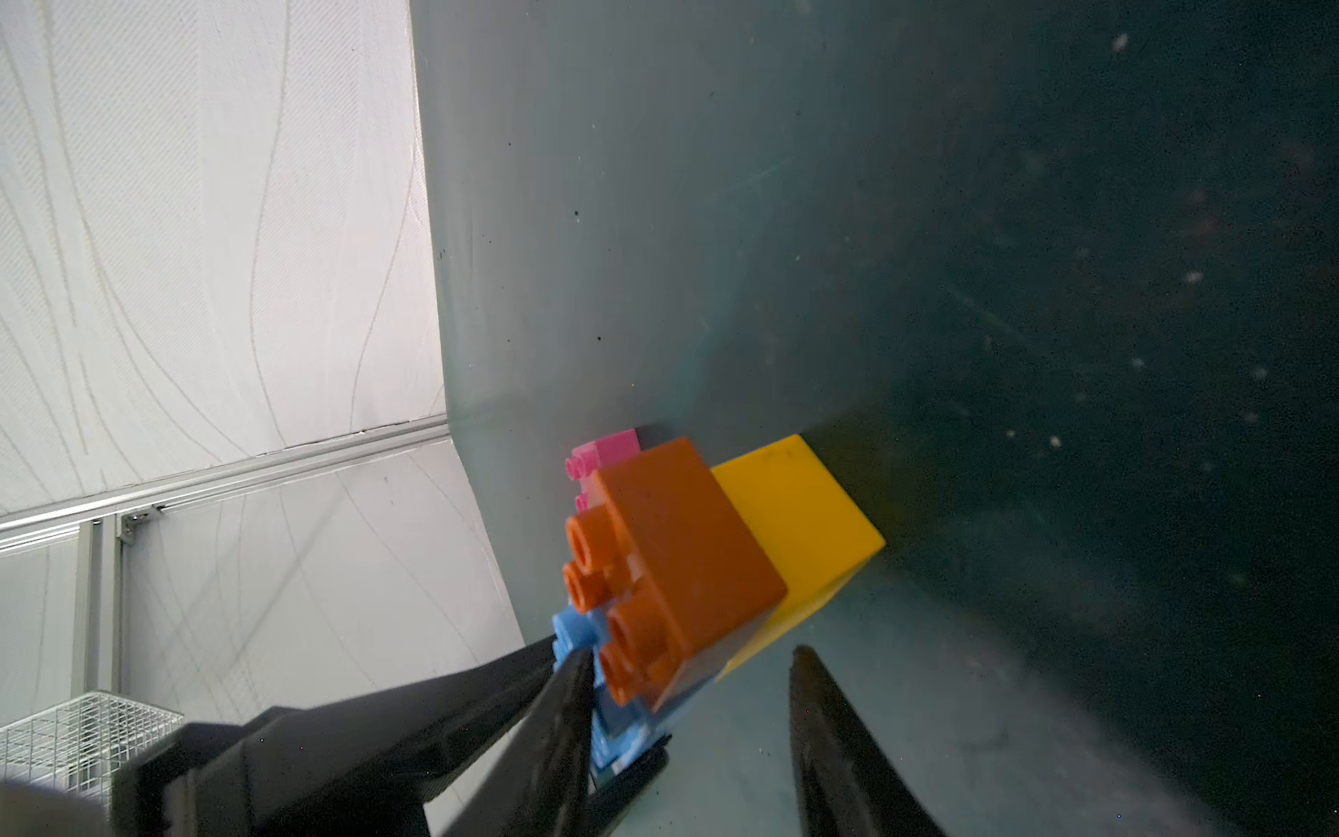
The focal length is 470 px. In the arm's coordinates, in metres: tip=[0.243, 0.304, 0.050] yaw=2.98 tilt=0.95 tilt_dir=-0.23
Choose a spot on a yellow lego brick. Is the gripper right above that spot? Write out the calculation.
Yellow lego brick: at (816, 536)
Where the gripper would land: (682, 679)
Offset right in the picture ≈ 0.004 m
Offset up in the picture ≈ 0.021 m
Picture right, in the arm's axes = (cos(yaw), sin(yaw)) = (cos(2.98), sin(2.98)) = (-0.987, 0.161)
Picture up, in the arm's axes = (-sin(yaw), cos(yaw)) = (-0.161, -0.987)
Move = offset right · picture right + offset up · picture up = 0.004 · (-0.987, 0.161) + 0.021 · (-0.161, -0.987) = (-0.007, -0.020) m
New position = tip + move = (0.243, 0.304) + (-0.007, -0.020) = (0.236, 0.284) m
Length of the move = √((-0.007)² + (-0.020)²) = 0.021 m
Lined up (within 0.02 m)? 0.021 ≥ 0.02, so no
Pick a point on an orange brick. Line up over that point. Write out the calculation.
Orange brick: at (671, 559)
Where the gripper would land: (682, 679)
Offset right in the picture ≈ 0.001 m
Offset up in the picture ≈ 0.031 m
Picture right, in the arm's axes = (cos(yaw), sin(yaw)) = (cos(2.98), sin(2.98)) = (-0.987, 0.161)
Picture up, in the arm's axes = (-sin(yaw), cos(yaw)) = (-0.161, -0.987)
Move = offset right · picture right + offset up · picture up = 0.001 · (-0.987, 0.161) + 0.031 · (-0.161, -0.987) = (-0.006, -0.030) m
New position = tip + move = (0.243, 0.304) + (-0.006, -0.030) = (0.237, 0.274) m
Length of the move = √((-0.006)² + (-0.030)²) = 0.031 m
Already lined up (within 0.02 m)? 0.031 ≥ 0.02, so no
